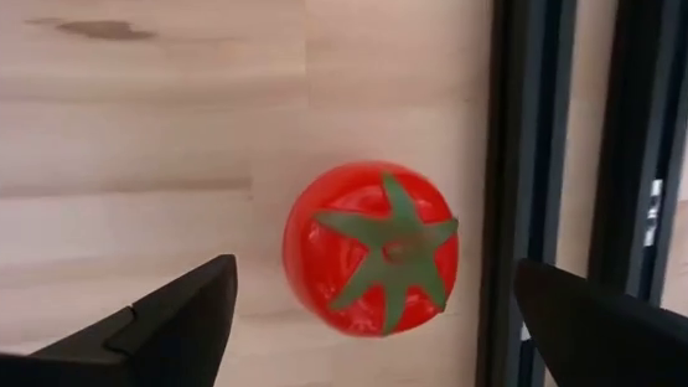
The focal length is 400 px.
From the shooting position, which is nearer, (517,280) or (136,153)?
(517,280)

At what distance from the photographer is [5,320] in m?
0.137

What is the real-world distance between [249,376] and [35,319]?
0.266 ft

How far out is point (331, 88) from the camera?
5.90 inches

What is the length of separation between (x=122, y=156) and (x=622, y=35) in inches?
7.67

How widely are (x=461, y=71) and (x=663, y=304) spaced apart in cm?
14.7

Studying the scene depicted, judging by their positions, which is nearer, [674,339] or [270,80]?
[674,339]

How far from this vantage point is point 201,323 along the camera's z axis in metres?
0.079

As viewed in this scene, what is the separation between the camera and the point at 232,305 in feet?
0.319

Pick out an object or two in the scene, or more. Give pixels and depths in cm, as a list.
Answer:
- tomato (371, 248): 11.7 cm

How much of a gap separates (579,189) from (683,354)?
0.415 feet

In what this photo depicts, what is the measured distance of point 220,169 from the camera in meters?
0.145

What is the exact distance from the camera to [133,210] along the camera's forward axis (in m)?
0.141

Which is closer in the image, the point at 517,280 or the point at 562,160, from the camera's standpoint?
the point at 517,280

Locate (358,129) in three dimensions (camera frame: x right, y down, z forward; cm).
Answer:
(0.6, -2.4, 15.5)

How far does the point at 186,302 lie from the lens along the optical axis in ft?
0.244

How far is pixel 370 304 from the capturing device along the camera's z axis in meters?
0.118

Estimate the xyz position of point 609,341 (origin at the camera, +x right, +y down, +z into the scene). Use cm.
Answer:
(5.1, 2.8, 7.6)
